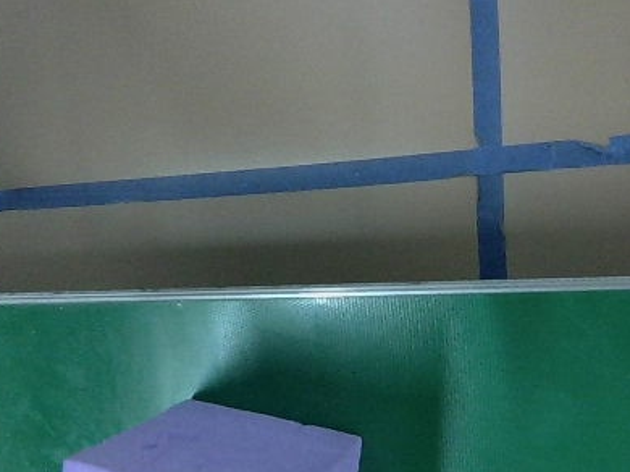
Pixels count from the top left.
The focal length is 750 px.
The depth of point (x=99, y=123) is 340 mm.
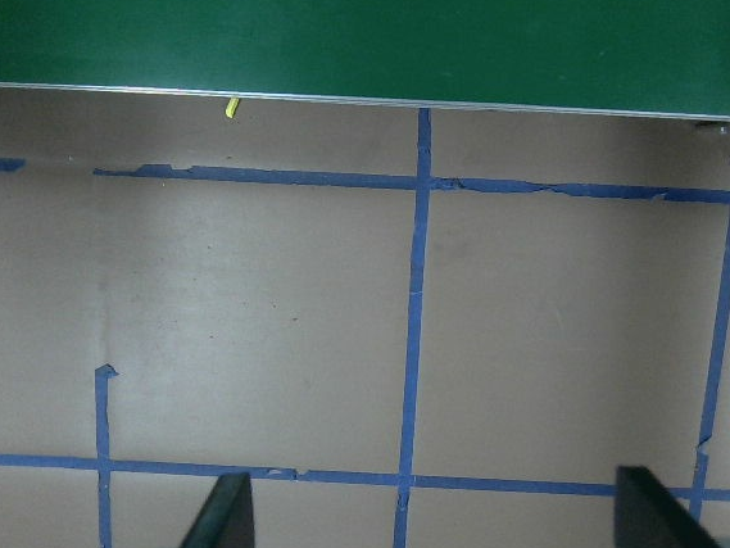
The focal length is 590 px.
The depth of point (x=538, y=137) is 443 mm.
